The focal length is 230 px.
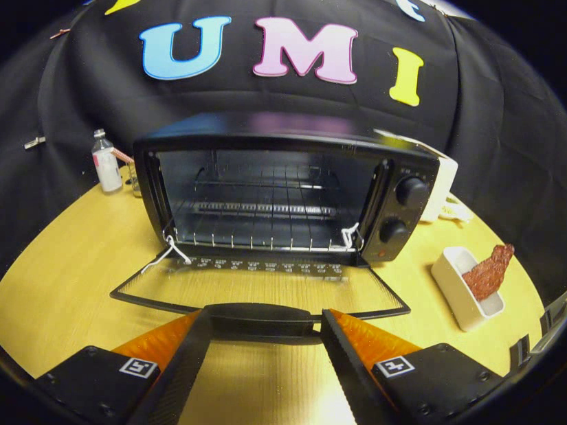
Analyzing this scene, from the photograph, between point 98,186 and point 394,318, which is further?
point 98,186

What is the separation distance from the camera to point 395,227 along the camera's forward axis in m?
0.26

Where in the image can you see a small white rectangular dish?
(458, 293)

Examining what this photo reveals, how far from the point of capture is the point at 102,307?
0.662ft

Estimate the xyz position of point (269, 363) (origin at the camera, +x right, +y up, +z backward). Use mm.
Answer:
(-11, -170, -173)

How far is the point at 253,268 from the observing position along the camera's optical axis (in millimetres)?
289

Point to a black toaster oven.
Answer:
(286, 186)

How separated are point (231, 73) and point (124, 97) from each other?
1.331 ft

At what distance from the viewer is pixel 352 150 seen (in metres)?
0.20

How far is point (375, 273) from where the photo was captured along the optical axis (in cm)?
28.8

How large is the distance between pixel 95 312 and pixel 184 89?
77.1cm

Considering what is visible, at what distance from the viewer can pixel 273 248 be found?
0.29 metres

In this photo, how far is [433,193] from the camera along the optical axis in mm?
384

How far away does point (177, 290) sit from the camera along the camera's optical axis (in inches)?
9.65

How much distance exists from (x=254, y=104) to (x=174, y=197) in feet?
1.93

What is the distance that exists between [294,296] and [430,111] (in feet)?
3.37

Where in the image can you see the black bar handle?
(262, 318)

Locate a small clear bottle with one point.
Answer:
(106, 163)

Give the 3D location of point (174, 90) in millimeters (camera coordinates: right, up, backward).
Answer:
(-363, 492, -602)

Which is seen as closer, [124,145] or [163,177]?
[163,177]

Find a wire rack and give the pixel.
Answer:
(259,208)

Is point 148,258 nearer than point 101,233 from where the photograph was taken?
Yes

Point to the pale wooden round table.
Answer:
(73, 270)
